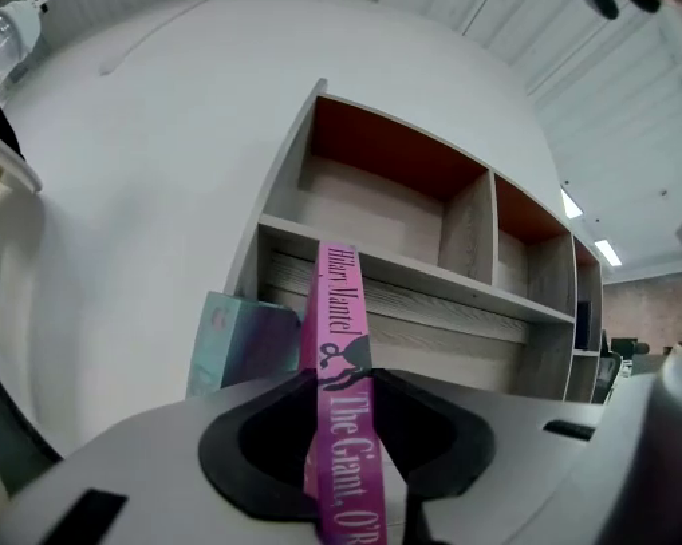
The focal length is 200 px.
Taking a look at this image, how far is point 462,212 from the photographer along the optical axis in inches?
12.99

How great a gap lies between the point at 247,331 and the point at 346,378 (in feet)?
0.319

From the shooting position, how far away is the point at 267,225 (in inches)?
7.67

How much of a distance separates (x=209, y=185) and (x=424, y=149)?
0.377 metres

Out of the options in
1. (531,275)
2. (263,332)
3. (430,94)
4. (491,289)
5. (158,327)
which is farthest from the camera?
(430,94)

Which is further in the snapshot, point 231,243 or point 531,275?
point 531,275

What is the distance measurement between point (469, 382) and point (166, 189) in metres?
0.712

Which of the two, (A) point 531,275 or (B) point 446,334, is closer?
(B) point 446,334

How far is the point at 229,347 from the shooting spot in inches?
5.26

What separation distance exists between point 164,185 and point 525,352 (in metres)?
0.875

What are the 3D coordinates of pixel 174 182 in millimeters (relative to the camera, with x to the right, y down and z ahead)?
(-318, -173, 306)

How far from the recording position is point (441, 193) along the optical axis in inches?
14.67

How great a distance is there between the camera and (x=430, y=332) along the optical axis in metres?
0.343

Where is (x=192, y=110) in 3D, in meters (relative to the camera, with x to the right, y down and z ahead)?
(-0.346, -0.379, 0.333)

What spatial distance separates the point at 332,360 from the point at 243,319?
0.283 ft

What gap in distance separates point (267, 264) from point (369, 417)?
23.8cm

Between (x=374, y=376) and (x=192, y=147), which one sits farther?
(x=192, y=147)

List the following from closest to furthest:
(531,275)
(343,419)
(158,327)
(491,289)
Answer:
(343,419) → (491,289) → (158,327) → (531,275)

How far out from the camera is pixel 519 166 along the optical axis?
0.507 metres

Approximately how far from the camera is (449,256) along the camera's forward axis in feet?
1.126

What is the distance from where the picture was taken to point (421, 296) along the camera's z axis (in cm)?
33.3

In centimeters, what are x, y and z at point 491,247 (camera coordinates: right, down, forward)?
(21.4, -3.7, 24.9)

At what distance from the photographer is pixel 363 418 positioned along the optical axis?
8.8 centimetres
